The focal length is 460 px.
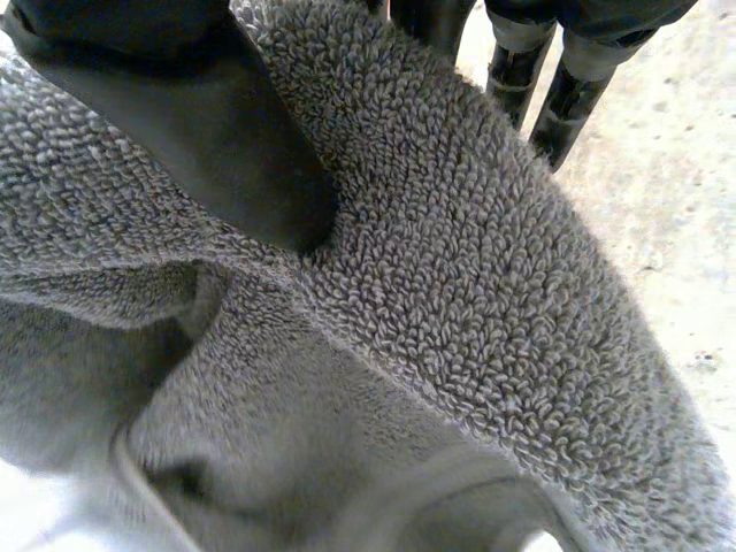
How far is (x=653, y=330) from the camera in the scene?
54.5 centimetres

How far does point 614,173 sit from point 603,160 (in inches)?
0.83

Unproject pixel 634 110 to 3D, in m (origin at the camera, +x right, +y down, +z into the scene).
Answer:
(0.321, -0.191, 0.533)

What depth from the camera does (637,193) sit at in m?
0.540

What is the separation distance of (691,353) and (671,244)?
130 mm

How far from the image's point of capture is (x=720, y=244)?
19.60 inches

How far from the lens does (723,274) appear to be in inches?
19.63

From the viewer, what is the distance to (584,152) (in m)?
0.569

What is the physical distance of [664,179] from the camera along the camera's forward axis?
0.522 metres

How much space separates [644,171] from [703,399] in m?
0.274

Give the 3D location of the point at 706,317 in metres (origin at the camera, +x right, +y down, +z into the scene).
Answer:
(0.391, 0.052, 0.512)

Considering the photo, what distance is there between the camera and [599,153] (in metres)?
0.558

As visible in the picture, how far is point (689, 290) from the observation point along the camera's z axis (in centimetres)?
51.8

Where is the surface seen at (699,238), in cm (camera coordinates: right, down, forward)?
(38.0, -3.8, 50.8)

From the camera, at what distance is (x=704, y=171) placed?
0.500 m
